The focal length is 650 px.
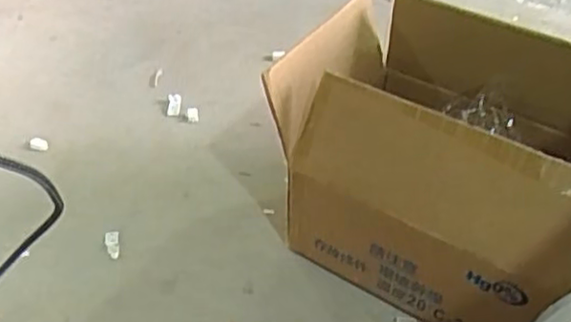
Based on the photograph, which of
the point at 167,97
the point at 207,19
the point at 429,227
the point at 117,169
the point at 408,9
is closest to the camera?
the point at 429,227

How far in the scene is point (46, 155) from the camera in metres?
1.149

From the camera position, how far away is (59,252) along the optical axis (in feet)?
3.214

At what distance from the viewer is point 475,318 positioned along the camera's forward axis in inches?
33.06

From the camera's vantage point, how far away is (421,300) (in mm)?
884

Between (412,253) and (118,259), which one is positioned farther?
(118,259)

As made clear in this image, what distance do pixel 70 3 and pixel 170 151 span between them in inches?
22.75

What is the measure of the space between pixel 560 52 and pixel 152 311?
2.163ft

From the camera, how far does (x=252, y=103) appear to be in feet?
4.148

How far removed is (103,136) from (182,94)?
190 mm

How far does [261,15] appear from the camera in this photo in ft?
4.964

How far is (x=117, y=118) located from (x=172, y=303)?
0.437 metres

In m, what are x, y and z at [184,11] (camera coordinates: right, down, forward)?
(-0.230, -0.338, 1.492)

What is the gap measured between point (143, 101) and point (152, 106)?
2.8cm

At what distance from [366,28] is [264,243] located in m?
0.356

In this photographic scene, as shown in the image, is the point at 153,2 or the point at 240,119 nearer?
the point at 240,119

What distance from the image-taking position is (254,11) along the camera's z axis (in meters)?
1.516

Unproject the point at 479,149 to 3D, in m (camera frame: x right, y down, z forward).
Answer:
(0.220, -0.012, 0.761)

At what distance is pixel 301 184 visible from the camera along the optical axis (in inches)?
34.76

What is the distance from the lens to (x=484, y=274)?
782 millimetres

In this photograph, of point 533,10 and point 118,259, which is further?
point 533,10

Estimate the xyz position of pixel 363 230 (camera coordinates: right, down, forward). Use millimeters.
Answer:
(102, 92, 868)

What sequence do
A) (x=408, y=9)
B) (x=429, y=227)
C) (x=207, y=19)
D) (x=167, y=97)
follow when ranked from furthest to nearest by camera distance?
1. (x=207, y=19)
2. (x=167, y=97)
3. (x=408, y=9)
4. (x=429, y=227)
